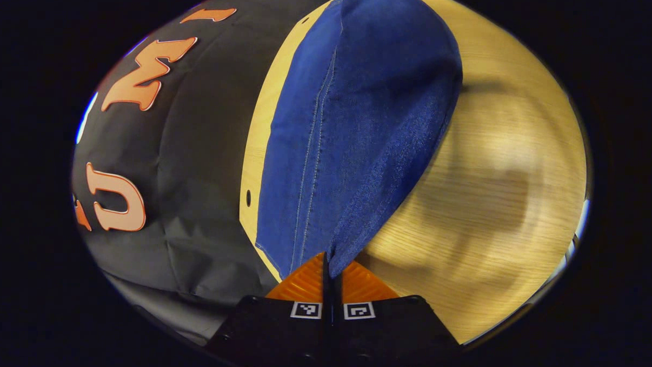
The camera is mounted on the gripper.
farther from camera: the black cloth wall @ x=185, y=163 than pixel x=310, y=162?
Yep.
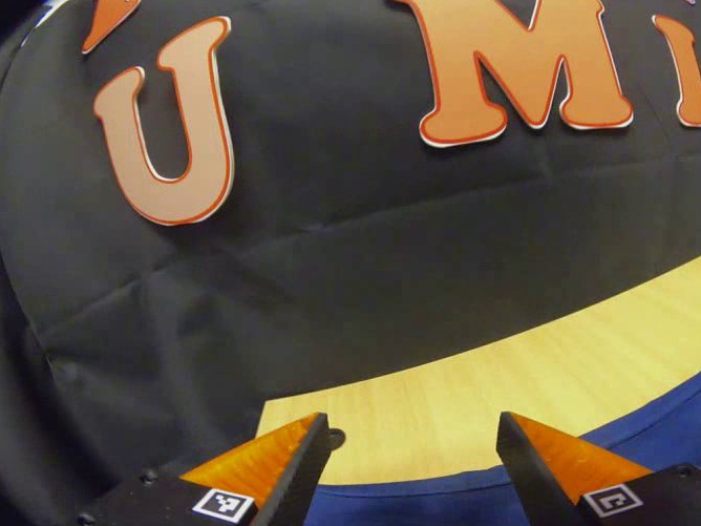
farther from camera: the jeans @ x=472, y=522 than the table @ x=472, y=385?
Nope.
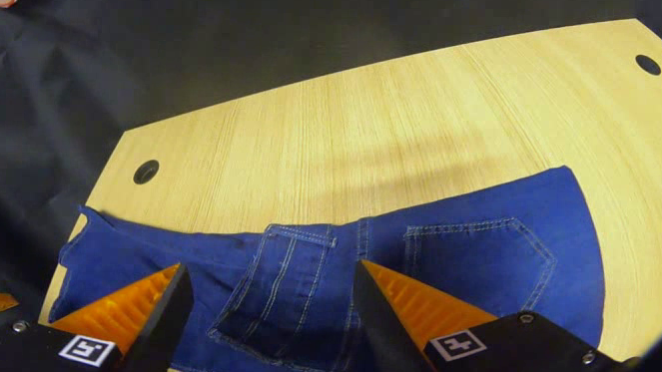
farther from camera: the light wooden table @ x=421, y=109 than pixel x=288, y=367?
Yep.
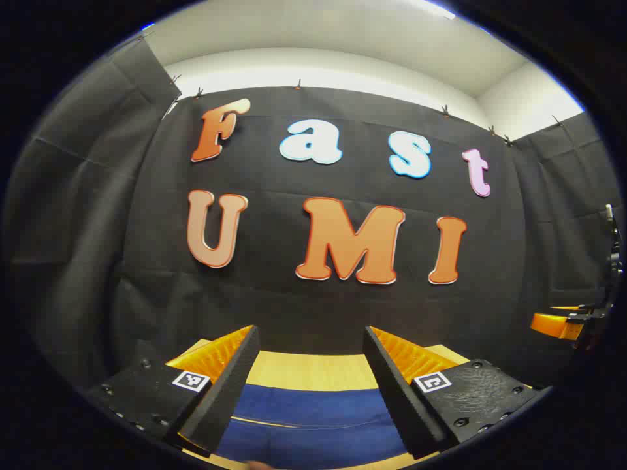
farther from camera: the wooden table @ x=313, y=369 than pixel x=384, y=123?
Nope.
